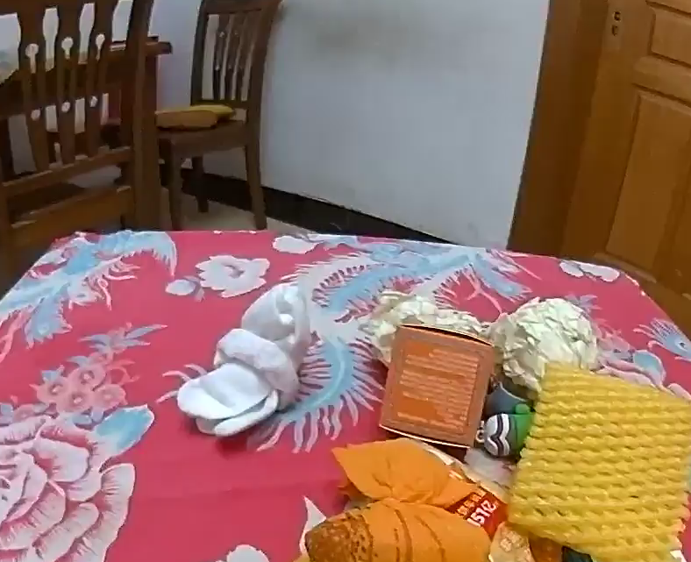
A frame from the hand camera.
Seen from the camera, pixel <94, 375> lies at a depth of 12 inches.
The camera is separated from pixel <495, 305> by 16 inches.
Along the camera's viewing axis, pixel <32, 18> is 32 inches out.
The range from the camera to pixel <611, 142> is 59 inches.
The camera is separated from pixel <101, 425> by 10 inches.
